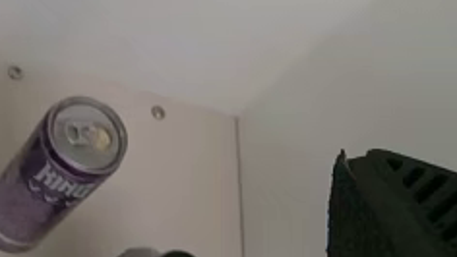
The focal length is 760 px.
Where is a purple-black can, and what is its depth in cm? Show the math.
Location: (74, 147)
Edges: (23, 147), (78, 202)
Size in the image = √((78 − 23)² + (202 − 147)²) = 78 px
Real size ≈ 5.0 cm
Distance = focal length × real size / size in the image = 760 × 5.0 / 78 = 48.7 cm
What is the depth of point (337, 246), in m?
0.11
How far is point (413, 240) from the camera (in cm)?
9.0
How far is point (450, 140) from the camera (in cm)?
49.7
